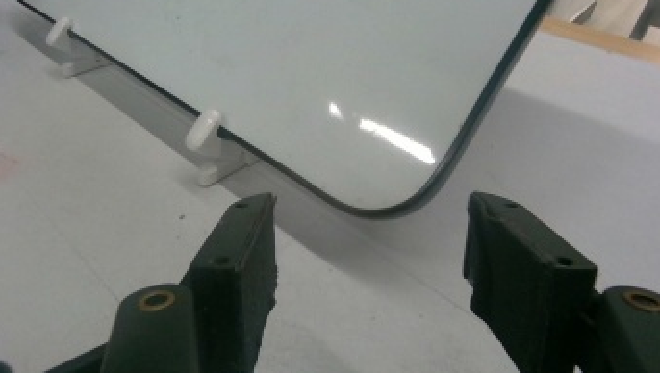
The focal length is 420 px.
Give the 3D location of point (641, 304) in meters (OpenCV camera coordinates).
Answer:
(0.048, 0.018, 0.063)

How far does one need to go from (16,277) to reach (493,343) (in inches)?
7.93

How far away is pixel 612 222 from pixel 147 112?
0.275 meters

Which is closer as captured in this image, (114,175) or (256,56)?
(256,56)

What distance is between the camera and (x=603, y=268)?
7.33 inches

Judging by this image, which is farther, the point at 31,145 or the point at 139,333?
the point at 31,145

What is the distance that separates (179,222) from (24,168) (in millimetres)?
103

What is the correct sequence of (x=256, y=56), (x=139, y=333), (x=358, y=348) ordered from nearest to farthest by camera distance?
(x=139, y=333) → (x=358, y=348) → (x=256, y=56)

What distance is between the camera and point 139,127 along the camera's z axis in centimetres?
25.9

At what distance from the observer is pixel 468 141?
158 millimetres

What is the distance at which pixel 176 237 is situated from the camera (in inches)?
7.73

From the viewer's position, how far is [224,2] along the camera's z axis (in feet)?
0.742

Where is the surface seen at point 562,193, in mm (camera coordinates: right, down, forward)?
(124, 4, 222)

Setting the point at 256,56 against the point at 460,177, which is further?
the point at 460,177

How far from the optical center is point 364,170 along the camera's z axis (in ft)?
0.555

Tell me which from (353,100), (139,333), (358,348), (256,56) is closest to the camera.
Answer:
(139,333)

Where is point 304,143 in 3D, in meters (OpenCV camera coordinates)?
(-0.011, -0.019, 0.184)

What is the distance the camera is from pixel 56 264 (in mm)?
185

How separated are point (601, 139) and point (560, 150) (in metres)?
0.032

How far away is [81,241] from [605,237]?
249 mm

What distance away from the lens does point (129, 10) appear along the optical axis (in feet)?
0.859

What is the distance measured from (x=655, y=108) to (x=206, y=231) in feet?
0.988

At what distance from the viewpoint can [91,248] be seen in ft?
0.627
